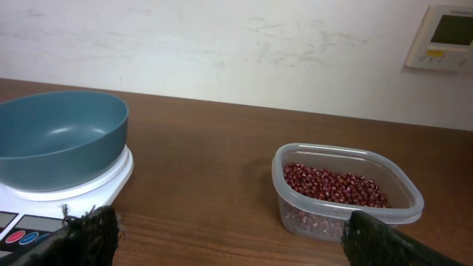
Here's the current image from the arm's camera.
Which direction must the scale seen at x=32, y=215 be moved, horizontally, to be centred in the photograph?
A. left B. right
B.
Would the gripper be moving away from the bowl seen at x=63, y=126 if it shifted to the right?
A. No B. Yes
B.
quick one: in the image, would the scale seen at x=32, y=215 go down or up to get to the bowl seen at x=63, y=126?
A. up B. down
A.
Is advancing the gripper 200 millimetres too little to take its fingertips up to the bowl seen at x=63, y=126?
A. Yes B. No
A.
